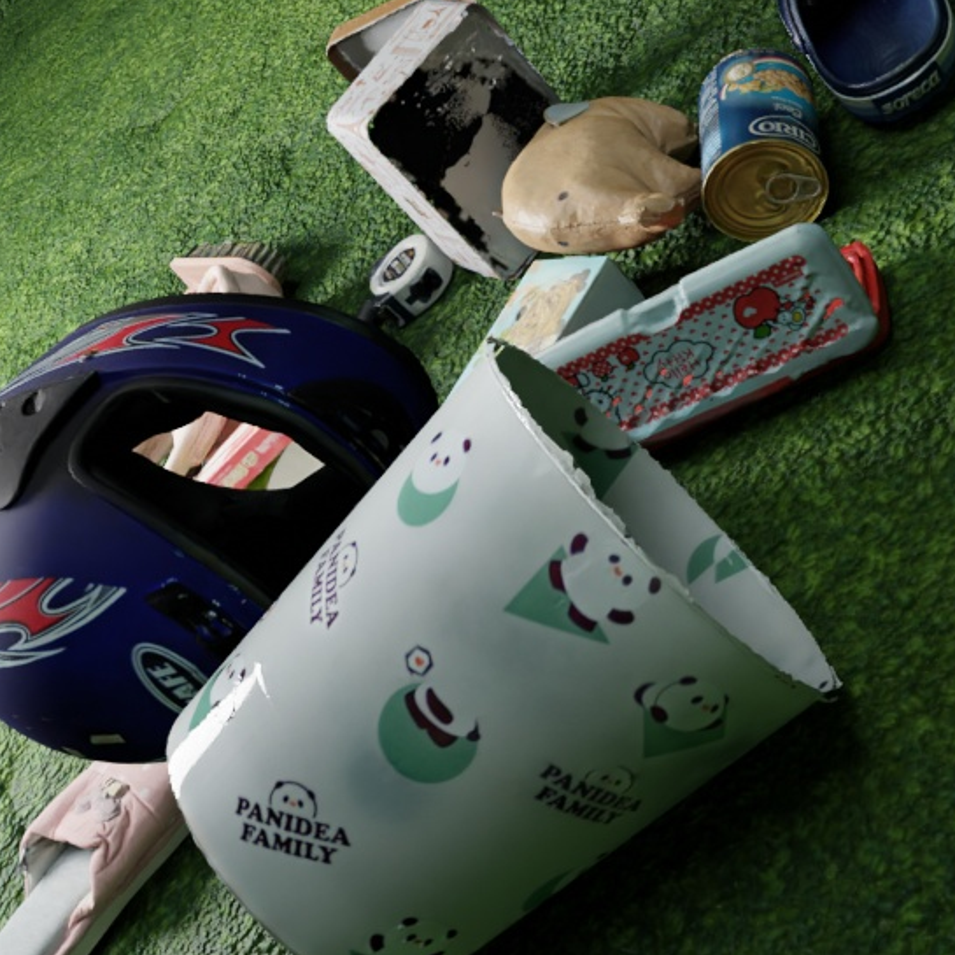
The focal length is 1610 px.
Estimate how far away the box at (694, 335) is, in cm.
92.1
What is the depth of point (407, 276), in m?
1.258
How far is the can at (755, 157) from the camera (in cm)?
101.8
